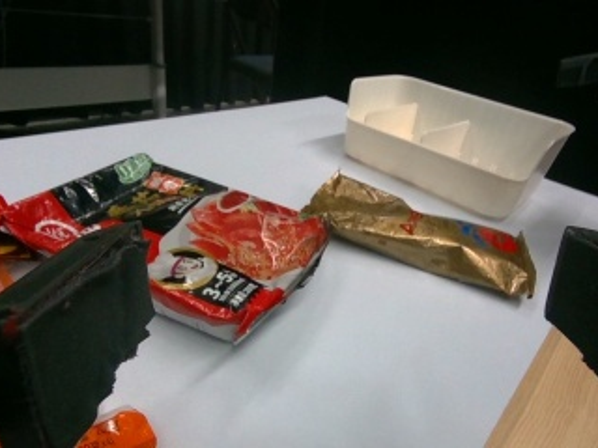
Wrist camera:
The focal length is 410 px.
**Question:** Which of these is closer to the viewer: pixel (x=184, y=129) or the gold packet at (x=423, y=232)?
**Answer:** The nearer one is the gold packet at (x=423, y=232).

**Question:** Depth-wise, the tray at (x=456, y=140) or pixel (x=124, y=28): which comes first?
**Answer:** The tray at (x=456, y=140) is nearer the lens.

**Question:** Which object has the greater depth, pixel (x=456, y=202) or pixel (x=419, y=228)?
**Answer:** Looks like pixel (x=456, y=202).

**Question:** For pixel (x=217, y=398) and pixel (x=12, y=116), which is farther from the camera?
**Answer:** Pixel (x=12, y=116), I'd say.

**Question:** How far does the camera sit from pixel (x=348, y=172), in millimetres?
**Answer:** Pixel (x=348, y=172) sits about 477 mm away.

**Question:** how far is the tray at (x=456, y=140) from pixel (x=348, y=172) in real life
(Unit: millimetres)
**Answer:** Roughly 152 mm in a straight line.

